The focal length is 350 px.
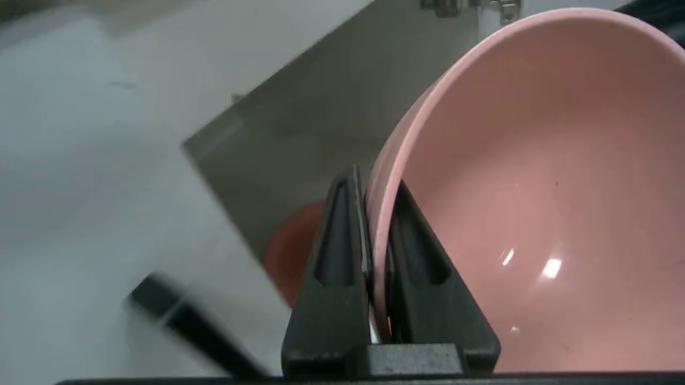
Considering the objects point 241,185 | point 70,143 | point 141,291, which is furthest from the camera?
point 241,185

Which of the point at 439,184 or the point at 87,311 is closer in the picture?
the point at 87,311

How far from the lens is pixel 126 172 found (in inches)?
3.99

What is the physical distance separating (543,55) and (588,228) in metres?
0.084

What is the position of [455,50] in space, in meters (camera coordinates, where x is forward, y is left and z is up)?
(0.421, -0.135, 0.176)

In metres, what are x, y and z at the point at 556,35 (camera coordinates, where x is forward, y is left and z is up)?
(0.103, -0.063, 0.048)

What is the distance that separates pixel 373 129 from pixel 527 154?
17.55 inches

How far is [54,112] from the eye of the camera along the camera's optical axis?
83 millimetres

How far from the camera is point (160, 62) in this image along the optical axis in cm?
11.3

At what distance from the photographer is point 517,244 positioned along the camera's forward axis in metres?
0.155

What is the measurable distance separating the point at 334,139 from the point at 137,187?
556mm

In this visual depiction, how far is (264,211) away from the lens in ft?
1.782

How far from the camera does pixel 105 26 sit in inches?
3.76

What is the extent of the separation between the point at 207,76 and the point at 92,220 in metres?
0.065

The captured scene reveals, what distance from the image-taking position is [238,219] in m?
0.549

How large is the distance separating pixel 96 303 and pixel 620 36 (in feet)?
0.570

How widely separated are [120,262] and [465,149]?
0.126 m

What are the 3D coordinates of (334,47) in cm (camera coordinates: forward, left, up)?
(51.6, 1.2, 22.0)

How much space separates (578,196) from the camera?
152mm

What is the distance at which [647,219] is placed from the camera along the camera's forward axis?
0.144m

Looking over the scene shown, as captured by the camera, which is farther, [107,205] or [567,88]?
[567,88]

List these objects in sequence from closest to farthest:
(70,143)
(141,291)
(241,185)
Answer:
(70,143), (141,291), (241,185)

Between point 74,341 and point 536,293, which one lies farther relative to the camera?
point 536,293
